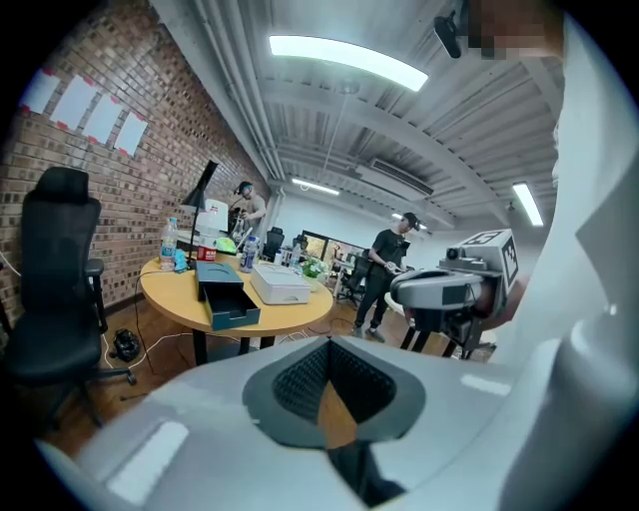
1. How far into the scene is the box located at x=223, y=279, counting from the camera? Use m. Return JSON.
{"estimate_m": 0.45}
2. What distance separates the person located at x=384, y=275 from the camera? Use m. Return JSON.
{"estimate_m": 1.73}
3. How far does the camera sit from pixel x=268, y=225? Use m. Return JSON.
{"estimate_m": 3.95}
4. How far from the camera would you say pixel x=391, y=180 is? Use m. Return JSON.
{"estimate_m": 2.32}
